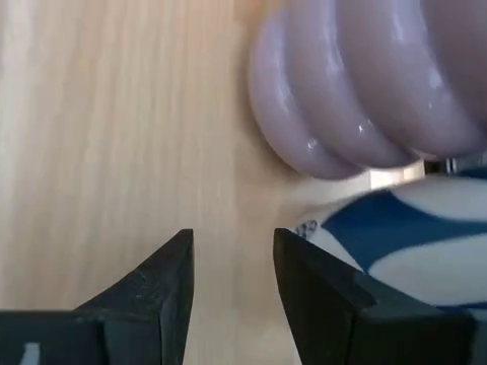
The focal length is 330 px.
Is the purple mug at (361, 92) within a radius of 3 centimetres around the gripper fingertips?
no
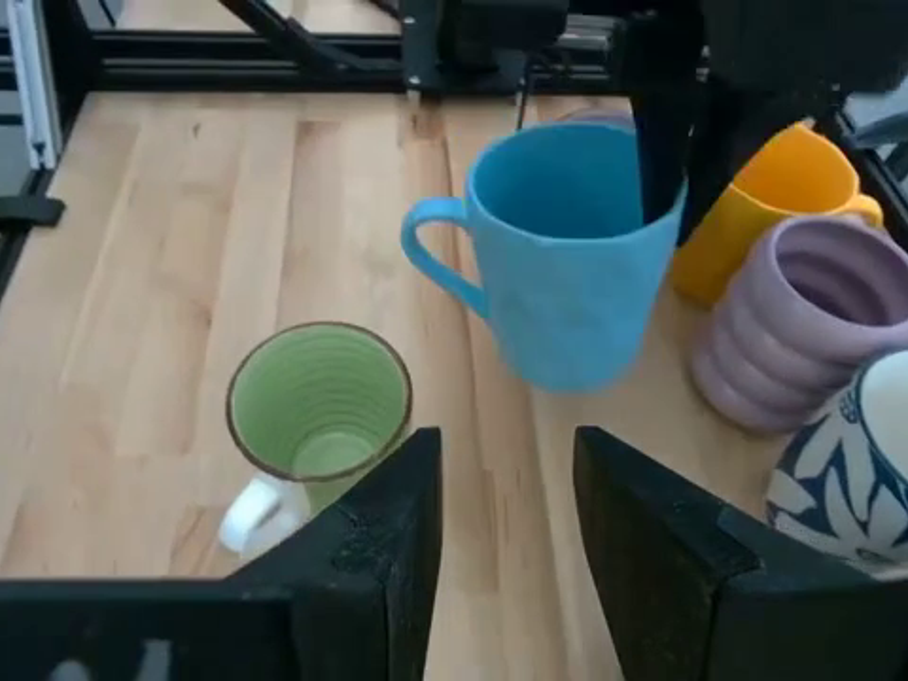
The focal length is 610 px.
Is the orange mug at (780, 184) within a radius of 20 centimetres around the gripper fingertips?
no
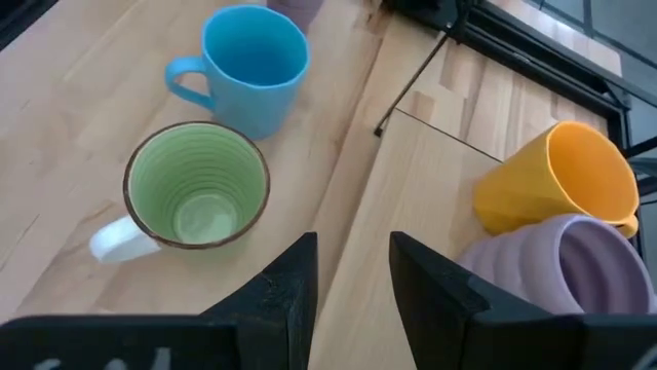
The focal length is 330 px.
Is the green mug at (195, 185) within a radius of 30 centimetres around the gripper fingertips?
yes
